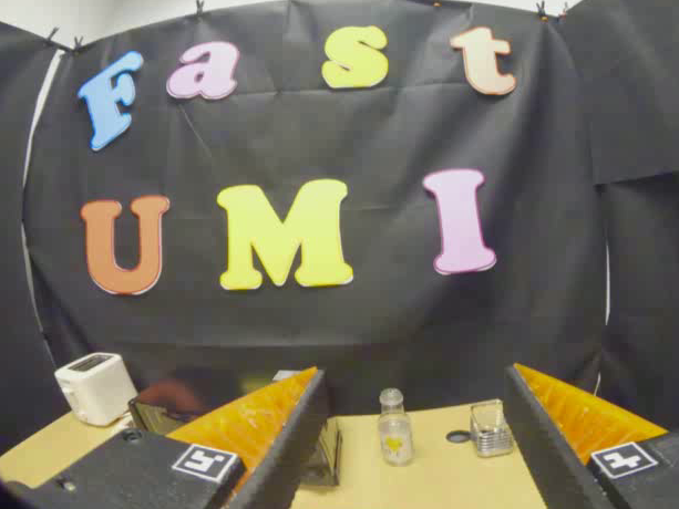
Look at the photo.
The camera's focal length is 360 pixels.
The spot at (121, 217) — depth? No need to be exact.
~36 inches

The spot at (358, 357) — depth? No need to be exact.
~37 inches

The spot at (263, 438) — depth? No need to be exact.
~4 inches

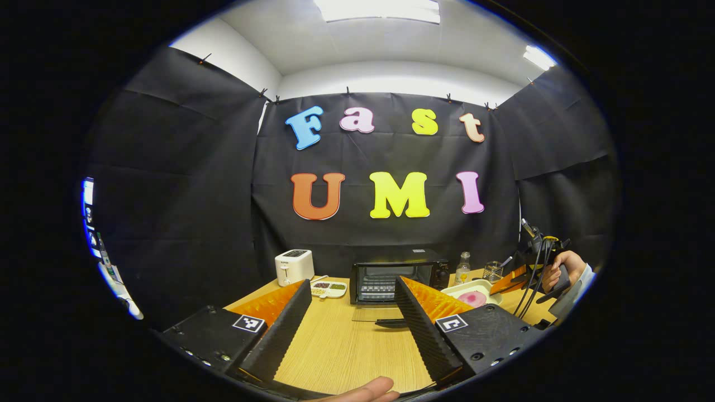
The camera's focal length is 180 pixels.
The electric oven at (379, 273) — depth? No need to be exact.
~30 inches

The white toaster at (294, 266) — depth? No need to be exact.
~27 inches

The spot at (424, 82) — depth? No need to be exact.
~45 inches

